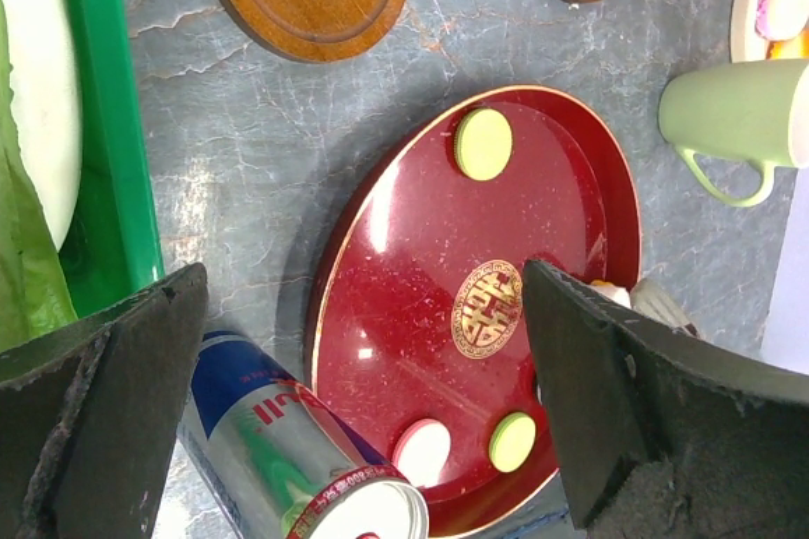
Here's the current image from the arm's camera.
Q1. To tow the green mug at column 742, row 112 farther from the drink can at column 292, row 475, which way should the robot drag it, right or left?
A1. right

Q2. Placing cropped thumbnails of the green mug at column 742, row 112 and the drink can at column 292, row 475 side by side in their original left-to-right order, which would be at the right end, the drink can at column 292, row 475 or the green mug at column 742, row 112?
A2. the green mug

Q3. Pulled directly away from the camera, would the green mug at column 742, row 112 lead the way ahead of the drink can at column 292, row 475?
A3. yes

